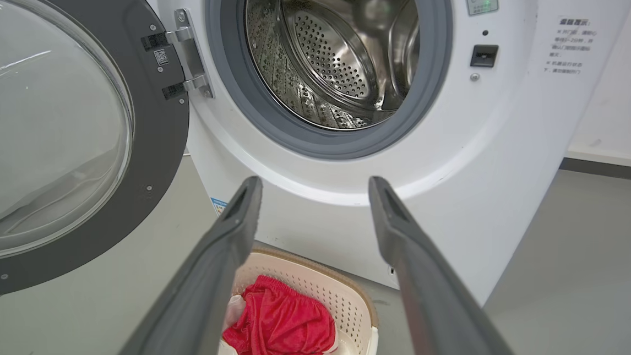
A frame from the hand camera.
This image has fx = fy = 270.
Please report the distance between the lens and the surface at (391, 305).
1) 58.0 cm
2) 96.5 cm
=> 1
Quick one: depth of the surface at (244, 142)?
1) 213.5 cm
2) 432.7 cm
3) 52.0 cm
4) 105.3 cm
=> 3
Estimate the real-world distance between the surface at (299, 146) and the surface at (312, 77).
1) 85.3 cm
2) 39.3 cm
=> 2
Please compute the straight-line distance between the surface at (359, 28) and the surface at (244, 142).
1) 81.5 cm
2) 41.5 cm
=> 2
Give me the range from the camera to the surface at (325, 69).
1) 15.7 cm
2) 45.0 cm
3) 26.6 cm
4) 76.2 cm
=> 4
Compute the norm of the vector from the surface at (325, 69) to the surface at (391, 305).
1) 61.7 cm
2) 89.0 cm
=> 1
